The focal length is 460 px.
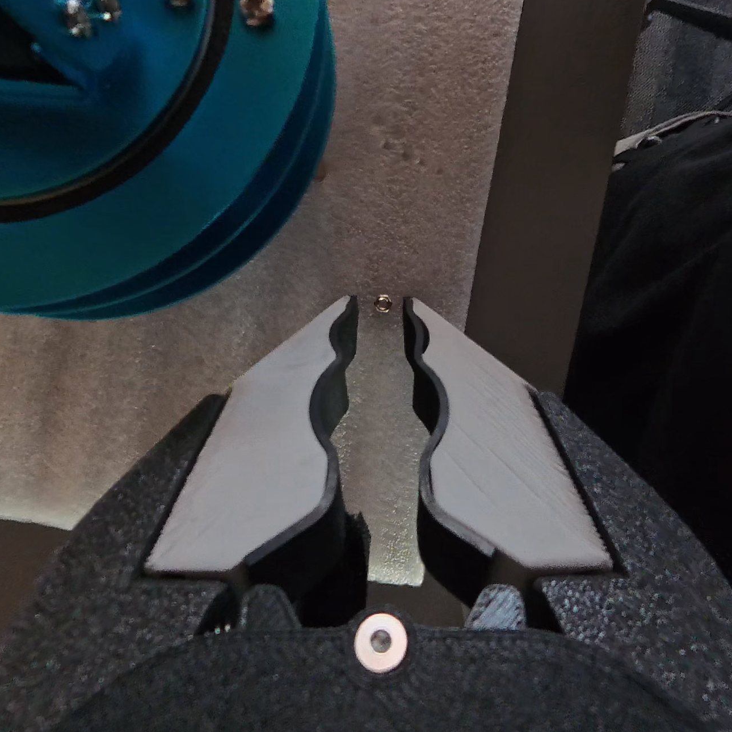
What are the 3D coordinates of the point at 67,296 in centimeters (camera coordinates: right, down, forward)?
(-5.4, -1.3, 8.5)

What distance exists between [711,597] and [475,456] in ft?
0.119

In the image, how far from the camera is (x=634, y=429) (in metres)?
0.180

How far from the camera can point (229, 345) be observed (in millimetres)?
158

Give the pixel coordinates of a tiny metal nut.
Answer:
[382, 303]

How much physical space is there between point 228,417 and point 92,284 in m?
0.034

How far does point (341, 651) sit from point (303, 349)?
0.067 metres

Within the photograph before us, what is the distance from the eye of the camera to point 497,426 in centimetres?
8.6

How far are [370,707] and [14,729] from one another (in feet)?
0.123

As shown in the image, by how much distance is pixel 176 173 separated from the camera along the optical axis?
0.274 ft

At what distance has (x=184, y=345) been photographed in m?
0.159

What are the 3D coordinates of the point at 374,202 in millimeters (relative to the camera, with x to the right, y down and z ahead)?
(3, -56, 153)

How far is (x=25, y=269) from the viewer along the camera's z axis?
0.280 feet

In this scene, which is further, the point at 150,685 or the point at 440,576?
the point at 440,576

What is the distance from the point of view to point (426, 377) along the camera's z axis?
4.04 inches

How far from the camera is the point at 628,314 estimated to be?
0.614 ft
